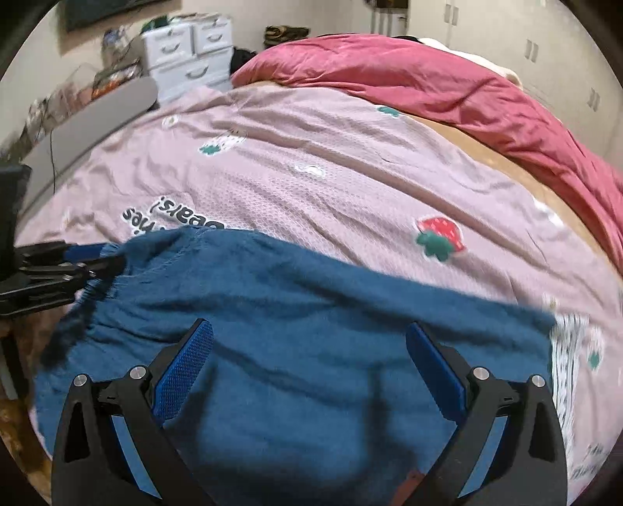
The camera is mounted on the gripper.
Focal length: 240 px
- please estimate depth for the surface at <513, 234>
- Along the camera's viewing axis, the surface at <513, 234> is 19.8 cm out.
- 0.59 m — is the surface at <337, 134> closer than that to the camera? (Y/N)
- Y
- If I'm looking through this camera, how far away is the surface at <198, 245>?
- From the lens, the surface at <198, 245> is about 16.8 cm away.
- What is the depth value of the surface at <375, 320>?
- The range from the camera to the surface at <375, 320> is 14.8 cm.
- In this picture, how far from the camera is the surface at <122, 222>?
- The depth of the surface at <122, 222> is 20.5 cm.
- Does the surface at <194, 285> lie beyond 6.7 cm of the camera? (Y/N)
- Y
